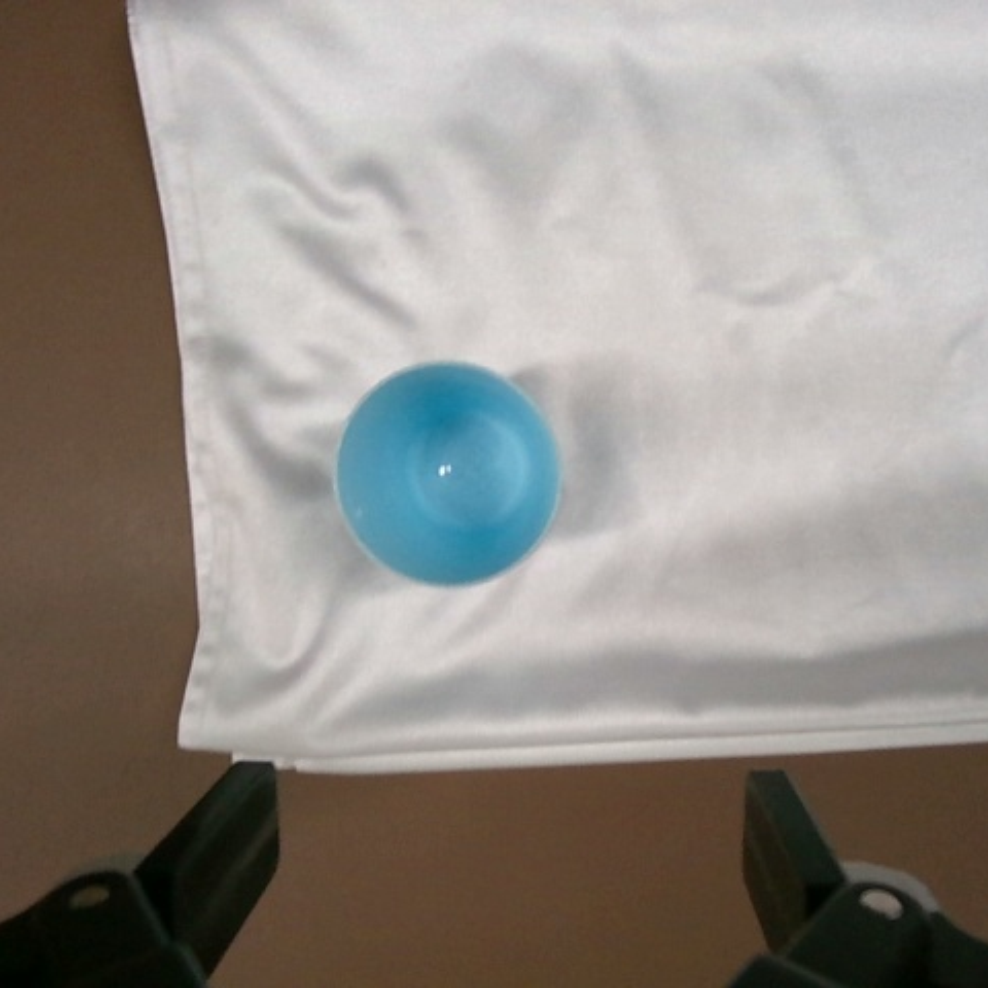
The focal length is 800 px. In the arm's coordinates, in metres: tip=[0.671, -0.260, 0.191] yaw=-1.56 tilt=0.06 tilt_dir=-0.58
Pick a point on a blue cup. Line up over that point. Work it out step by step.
Blue cup: pixel (447, 462)
Going straight down, the gripper lands at: (524, 630)
Error right in the image ≈ -0.031 m
Error up in the image ≈ 0.074 m
Image right, in the arm's axes = (cos(yaw), sin(yaw)) = (cos(-1.56), sin(-1.56)) = (0.011, -1.000)
Image up, in the arm's axes = (-sin(yaw), cos(yaw)) = (1.000, 0.011)
Move = error right × image right + error up × image up = -0.031 × (0.011, -1.000) + 0.074 × (1.000, 0.011) = (0.074, 0.032) m
Target = tip + move = (0.671, -0.260) + (0.074, 0.032) = (0.745, -0.228) m
Length of the move = √(0.074² + 0.032²) = 0.081 m
Lined up to begin with (within 0.02 m)? 0.081 ≥ 0.02, so no
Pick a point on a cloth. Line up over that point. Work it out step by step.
Cloth: pixel (840, 283)
Going straight down, the gripper lands at: (524, 630)
Error right in the image ≈ 0.142 m
Error up in the image ≈ 0.150 m
Image right, in the arm's axes = (cos(yaw), sin(yaw)) = (cos(-1.56), sin(-1.56)) = (0.011, -1.000)
Image up, in the arm's axes = (-sin(yaw), cos(yaw)) = (1.000, 0.011)
Move = error right × image right + error up × image up = 0.142 × (0.011, -1.000) + 0.150 × (1.000, 0.011) = (0.152, -0.140) m
Target = tip + move = (0.671, -0.260) + (0.152, -0.140) = (0.823, -0.400) m
Length of the move = √(0.152² + (-0.140)²) = 0.207 m
Lined up to begin with (within 0.02 m)? 0.207 ≥ 0.02, so no
